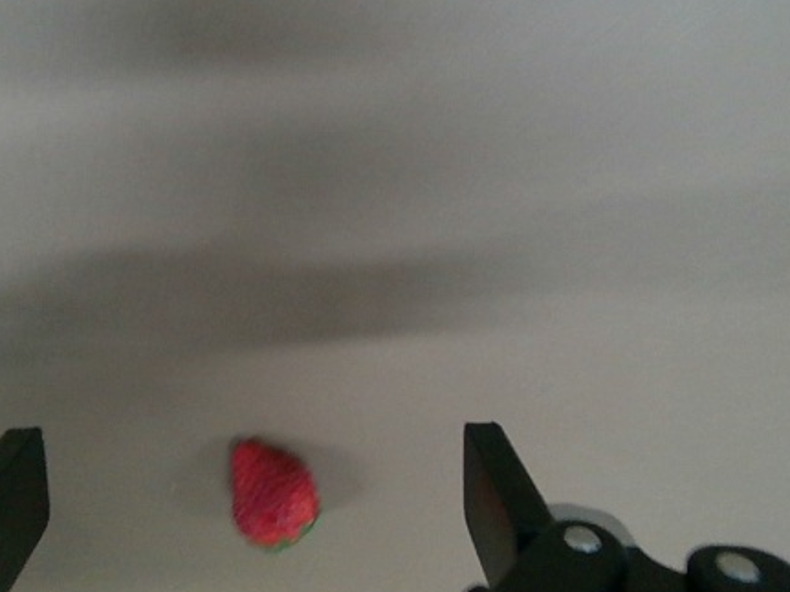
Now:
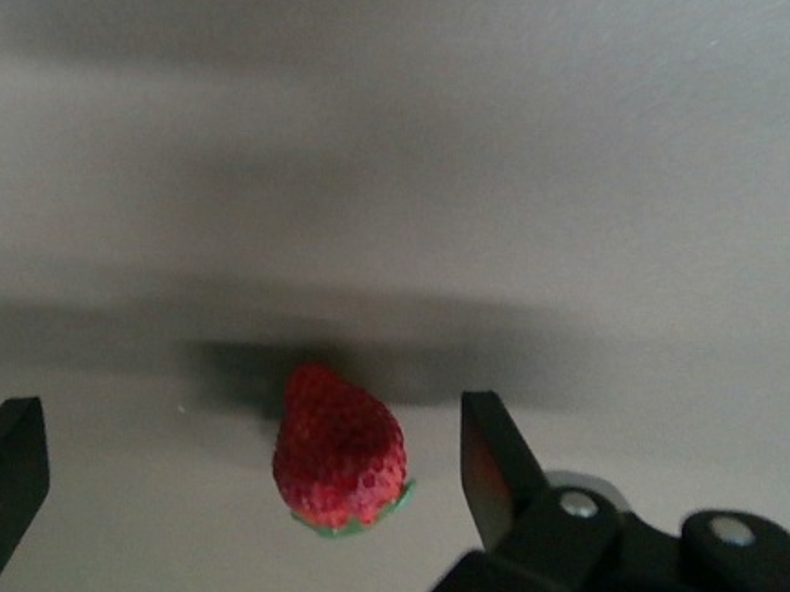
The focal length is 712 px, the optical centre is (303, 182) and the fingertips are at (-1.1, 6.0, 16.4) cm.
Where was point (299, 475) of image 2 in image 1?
[244, 512]
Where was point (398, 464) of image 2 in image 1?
[312, 498]
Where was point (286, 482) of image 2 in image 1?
[236, 517]
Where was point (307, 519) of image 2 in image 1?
[252, 541]
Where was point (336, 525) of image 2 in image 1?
[272, 543]
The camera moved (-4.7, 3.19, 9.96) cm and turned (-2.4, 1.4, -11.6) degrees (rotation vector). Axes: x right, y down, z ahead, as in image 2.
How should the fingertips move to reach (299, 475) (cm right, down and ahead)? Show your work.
Same point in image 1: (244, 512)
Lens distortion: small
Without the rotation = (244, 512) rotated by (2.4, -1.4, 11.6) degrees = (166, 458)
Shift in x = 166 − 299 = -133 px
Pixels from centre = 166 − 303 = -137 px
Depth = (focal length × move right − pixels from centre × move ahead) ÷ shift = (712 × (-4.7) − (-137) × 9.96) ÷ (-133) = (-3346.4 − (-1364.52)) ÷ (-133) = -1981.88 ÷ (-133) = 14.9 cm
Right of the camera = (x − centre x) × depth ÷ focal length = (299 − 303) × 14.9 ÷ 712 = -0.1 cm
Down from the camera = (y − centre y) × depth ÷ focal length = (475 − 182) × 14.9 ÷ 712 = 6.1 cm
Offset = (right, down, depth) − fingertips = (-0.1, 6.1, 14.9) − (-1.1, 6.0, 16.4) = (1.0, 0.1, -1.5) cm
Between the fingers? yes
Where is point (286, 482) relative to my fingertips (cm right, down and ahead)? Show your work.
Same point in image 1: (236, 517)
Lens distortion: small
Without the rotation = (236, 517) rotated by (2.4, -1.4, 11.6) degrees = (158, 461)
Shift in x = 158 − 286 = -128 px
Pixels from centre = 158 − 303 = -145 px
Depth = (focal length × move right − pixels from centre × move ahead) ÷ shift = (712 × (-4.7) − (-145) × 9.96) ÷ (-128) = (-3346.4 − (-1444.2)) ÷ (-128) = -1902.2 ÷ (-128) = 14.9 cm
Right of the camera = (x − centre x) × depth ÷ focal length = (286 − 303) × 14.9 ÷ 712 = -0.4 cm
Down from the camera = (y − centre y) × depth ÷ focal length = (482 − 182) × 14.9 ÷ 712 = 6.3 cm
Offset = (right, down, depth) − fingertips = (-0.4, 6.3, 14.9) − (-1.1, 6.0, 16.4) = (0.7, 0.3, -1.5) cm
Between the fingers? yes
